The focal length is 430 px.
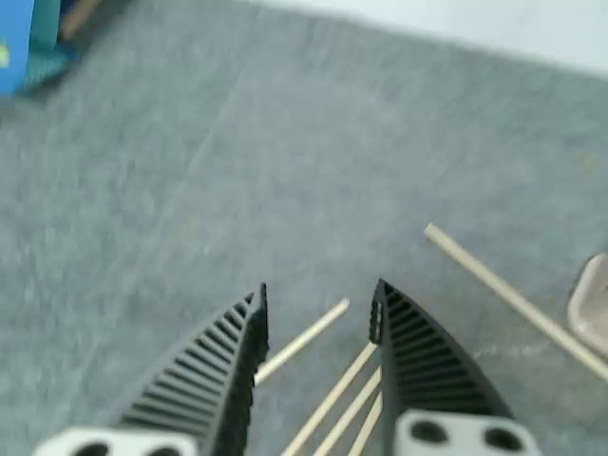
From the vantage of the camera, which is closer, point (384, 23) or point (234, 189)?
point (234, 189)

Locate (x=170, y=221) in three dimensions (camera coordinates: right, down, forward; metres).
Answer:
(-0.096, -0.005, 0.312)

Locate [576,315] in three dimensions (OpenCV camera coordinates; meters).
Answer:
(0.185, 0.059, 0.291)

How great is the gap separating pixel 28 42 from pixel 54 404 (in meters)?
0.278

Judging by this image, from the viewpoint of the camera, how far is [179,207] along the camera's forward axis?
0.318 m

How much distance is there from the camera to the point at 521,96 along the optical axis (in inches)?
15.07

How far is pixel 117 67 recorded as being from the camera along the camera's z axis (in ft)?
1.235

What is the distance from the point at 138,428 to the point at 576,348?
299 mm

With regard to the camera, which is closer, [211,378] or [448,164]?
[211,378]

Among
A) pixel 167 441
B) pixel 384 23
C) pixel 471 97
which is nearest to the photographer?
pixel 167 441

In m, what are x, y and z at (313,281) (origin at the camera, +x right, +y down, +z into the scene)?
(0.007, 0.037, 0.297)

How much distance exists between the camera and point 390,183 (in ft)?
1.101

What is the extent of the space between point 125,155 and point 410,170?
0.737 ft

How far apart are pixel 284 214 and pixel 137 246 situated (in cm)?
10.7

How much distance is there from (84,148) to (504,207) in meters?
0.329

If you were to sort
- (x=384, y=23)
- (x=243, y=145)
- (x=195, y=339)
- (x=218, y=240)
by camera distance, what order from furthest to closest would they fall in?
(x=384, y=23) → (x=243, y=145) → (x=218, y=240) → (x=195, y=339)

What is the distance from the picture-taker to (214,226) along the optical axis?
31.2 cm

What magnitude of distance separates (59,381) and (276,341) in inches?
5.26

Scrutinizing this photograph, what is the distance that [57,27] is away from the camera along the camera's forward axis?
0.347 metres

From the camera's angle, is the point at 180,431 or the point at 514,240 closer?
the point at 180,431

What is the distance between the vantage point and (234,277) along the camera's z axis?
0.295m

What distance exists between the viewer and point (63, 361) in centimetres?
26.7

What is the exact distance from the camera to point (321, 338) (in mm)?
281
